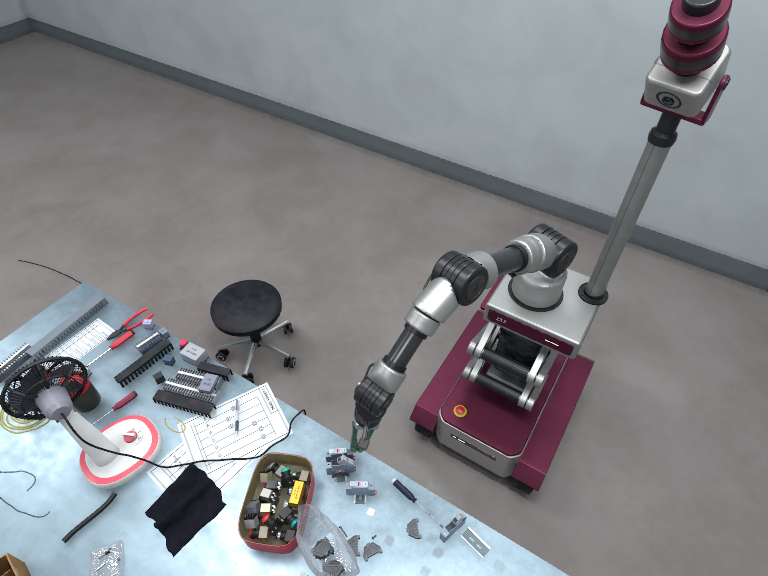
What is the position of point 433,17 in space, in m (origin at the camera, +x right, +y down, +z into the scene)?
(0.256, -1.401, 2.694)

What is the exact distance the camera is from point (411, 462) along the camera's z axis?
2.041 meters

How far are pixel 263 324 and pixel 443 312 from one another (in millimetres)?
1104

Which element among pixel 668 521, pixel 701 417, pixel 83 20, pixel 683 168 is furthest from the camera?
pixel 83 20

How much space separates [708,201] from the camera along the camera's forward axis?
2531 mm

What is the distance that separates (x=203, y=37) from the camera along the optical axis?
3715mm

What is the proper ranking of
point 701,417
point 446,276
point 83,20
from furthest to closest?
point 83,20 > point 701,417 > point 446,276

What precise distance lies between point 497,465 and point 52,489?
1405 millimetres

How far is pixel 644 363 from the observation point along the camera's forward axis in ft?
7.717

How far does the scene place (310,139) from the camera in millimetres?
3612

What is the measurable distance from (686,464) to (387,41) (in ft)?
8.346

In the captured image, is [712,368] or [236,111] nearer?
[712,368]

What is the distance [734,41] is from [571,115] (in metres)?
0.721

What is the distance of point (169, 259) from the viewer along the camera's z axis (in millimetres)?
2812

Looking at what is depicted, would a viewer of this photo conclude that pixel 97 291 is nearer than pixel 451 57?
Yes

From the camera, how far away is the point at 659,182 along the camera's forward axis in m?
2.602

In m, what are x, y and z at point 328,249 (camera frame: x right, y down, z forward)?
(-0.305, -0.212, 2.862)

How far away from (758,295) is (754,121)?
35.78 inches

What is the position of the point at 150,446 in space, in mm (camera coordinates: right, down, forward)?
(-683, 464, 1523)

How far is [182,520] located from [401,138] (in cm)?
256.6

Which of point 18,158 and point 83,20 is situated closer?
point 18,158

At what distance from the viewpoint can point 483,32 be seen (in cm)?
260.3

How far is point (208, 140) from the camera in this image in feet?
11.831
